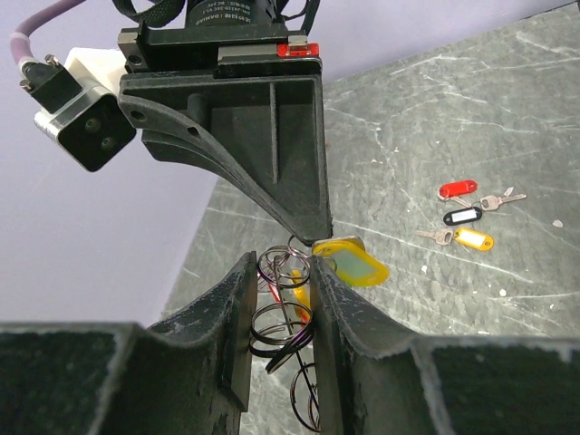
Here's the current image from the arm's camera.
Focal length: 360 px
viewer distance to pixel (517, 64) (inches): 22.6
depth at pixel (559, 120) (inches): 19.1
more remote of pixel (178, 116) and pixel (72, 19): pixel (72, 19)
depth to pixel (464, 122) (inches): 22.4
